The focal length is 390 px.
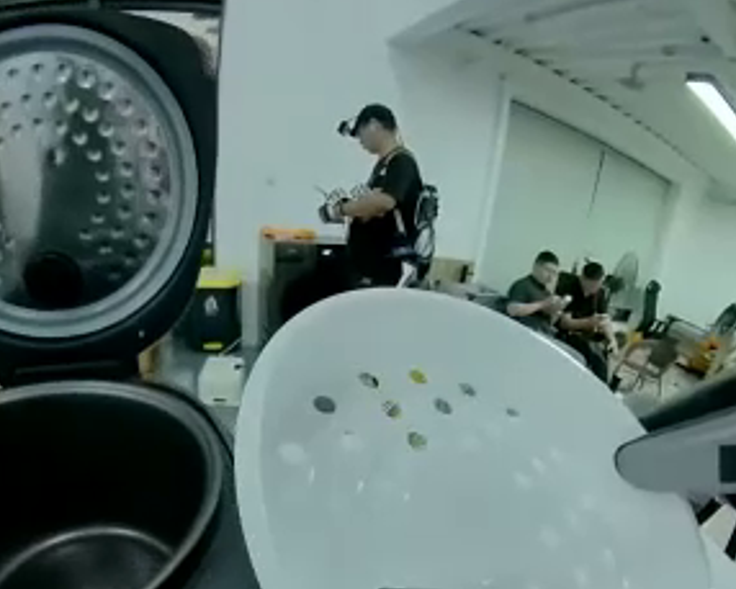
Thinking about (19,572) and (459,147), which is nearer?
(19,572)

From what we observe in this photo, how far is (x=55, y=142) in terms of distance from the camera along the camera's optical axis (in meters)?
0.23

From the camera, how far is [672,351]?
3422 mm

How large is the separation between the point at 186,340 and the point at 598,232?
15.040 feet

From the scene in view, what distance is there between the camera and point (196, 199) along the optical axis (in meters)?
0.28

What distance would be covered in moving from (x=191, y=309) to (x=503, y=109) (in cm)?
306.9

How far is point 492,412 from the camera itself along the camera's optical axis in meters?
0.18

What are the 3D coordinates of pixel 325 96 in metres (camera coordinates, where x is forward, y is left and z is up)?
(2.824, 0.282, 1.456)

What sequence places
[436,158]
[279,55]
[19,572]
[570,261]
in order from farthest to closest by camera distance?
[570,261] > [436,158] > [279,55] > [19,572]

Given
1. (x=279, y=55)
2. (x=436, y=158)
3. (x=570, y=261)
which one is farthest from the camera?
(x=570, y=261)

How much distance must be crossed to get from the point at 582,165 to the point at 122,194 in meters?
4.81

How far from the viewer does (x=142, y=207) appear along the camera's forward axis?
27.6 cm

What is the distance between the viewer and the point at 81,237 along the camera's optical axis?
261mm

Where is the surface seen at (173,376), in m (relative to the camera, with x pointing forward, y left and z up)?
(2.147, 1.179, -0.460)

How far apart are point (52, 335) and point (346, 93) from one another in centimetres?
302.9

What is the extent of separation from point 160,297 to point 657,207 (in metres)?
6.31

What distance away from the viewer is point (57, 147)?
23.5 cm

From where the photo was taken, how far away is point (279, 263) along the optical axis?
2.24m

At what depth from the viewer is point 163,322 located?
0.29 m

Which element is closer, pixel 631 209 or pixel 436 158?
pixel 436 158

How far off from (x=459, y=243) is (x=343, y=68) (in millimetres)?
1714

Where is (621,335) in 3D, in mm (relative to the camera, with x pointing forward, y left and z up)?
(3467, -2439, -285)
